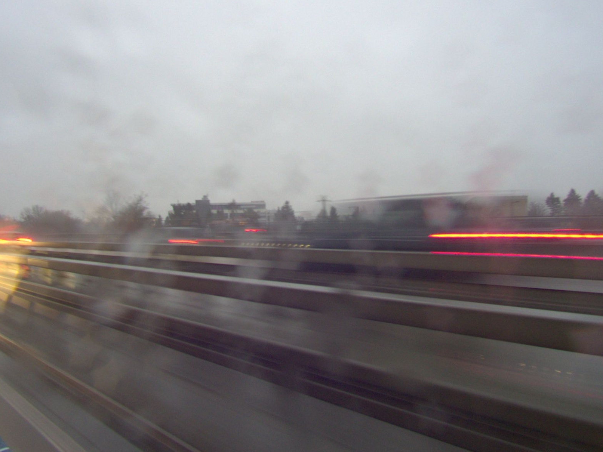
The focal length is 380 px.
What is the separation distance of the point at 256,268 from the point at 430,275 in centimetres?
246

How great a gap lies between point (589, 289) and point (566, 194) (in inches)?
88.1

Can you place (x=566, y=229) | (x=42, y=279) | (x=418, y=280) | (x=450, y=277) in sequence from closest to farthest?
(x=450, y=277)
(x=418, y=280)
(x=566, y=229)
(x=42, y=279)

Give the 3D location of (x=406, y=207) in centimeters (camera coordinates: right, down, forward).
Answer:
(161, -28, 608)

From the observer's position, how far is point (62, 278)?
899 cm

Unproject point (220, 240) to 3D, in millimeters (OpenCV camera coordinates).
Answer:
(-3211, 558, 15019)

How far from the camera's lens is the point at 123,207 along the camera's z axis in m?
67.0

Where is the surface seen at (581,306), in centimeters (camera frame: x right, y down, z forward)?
(224, 63, 325)

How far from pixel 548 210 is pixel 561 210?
0.42 ft

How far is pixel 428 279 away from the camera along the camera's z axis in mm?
4022

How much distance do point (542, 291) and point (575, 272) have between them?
0.54 metres

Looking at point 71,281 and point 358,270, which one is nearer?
point 358,270

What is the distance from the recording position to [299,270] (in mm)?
4992

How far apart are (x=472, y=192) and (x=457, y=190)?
0.21 metres

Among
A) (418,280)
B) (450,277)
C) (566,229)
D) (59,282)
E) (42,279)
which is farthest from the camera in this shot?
(42,279)

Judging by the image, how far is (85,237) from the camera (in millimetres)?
39681

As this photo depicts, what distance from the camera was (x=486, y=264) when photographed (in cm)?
330

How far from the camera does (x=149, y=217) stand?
67.7 metres

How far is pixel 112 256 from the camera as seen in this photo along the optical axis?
26.6 feet

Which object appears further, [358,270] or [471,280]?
[358,270]

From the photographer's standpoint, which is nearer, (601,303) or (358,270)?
(601,303)

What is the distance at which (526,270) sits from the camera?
10.4 ft

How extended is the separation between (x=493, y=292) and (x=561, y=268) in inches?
24.1
